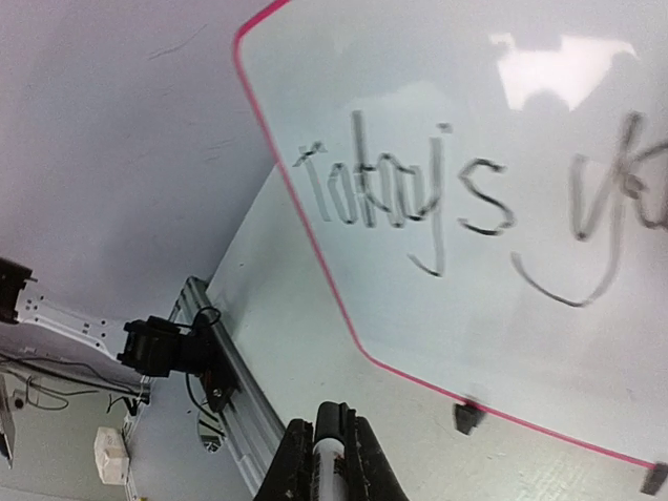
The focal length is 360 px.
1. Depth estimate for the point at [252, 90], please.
0.227 m
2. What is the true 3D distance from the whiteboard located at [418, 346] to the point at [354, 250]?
0.086 m
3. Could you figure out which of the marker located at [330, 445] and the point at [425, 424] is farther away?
the point at [425, 424]
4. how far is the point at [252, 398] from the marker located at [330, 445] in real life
0.424 m
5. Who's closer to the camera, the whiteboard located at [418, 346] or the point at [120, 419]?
the whiteboard located at [418, 346]
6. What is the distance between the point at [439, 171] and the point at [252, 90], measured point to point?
0.143 m
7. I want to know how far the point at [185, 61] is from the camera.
0.521 m
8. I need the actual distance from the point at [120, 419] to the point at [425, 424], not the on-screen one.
0.793 m
